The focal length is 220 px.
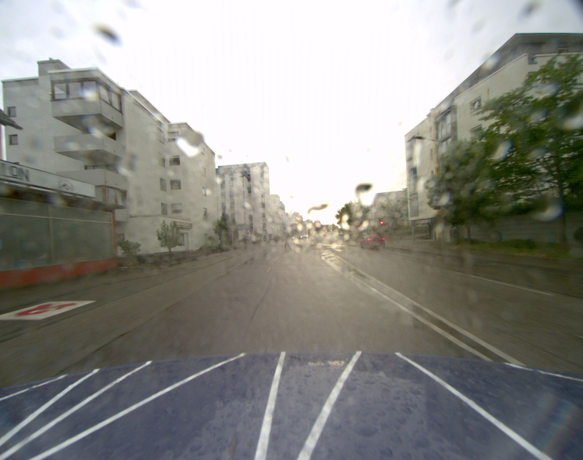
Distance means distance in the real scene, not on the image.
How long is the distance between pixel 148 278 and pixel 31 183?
16.3ft

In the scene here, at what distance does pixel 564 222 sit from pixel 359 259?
9.72 meters

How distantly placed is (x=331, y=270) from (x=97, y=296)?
8.80m

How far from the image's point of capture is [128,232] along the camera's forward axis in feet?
62.2

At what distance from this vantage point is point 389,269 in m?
10.3

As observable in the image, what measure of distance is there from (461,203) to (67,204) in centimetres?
2303

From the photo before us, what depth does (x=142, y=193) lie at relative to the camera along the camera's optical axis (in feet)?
68.2

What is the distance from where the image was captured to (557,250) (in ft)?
37.8

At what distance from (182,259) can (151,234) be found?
306 inches

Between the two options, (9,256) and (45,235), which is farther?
(45,235)

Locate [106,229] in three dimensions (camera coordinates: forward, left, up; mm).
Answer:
(11127, 9538, 13)

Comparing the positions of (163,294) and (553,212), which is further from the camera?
(553,212)

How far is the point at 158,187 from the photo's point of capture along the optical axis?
2352cm

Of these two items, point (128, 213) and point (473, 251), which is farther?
point (128, 213)

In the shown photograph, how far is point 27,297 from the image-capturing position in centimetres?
612

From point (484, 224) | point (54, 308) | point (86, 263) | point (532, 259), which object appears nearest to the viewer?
point (54, 308)

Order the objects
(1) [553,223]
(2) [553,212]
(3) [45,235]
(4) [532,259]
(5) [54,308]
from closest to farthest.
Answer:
(5) [54,308] → (3) [45,235] → (4) [532,259] → (2) [553,212] → (1) [553,223]

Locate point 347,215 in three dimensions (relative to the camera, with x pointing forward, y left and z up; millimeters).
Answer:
(60487, -14739, 3737)

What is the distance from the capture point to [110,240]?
11.1 m

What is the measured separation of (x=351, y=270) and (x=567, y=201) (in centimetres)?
1169

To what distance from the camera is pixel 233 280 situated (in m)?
8.67

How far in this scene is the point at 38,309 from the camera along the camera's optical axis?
527 centimetres

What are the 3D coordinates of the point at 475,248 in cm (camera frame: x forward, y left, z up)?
(1627, -1294, -132)
